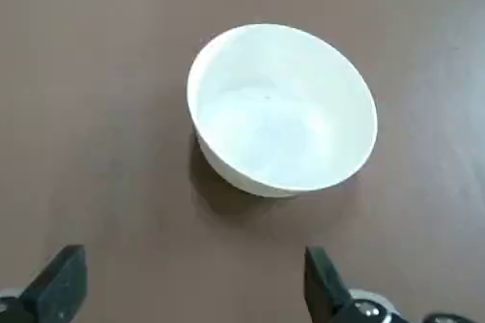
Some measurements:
What is the fingertip distance to the bowl at 282,122 (m)?
Answer:
0.127 metres
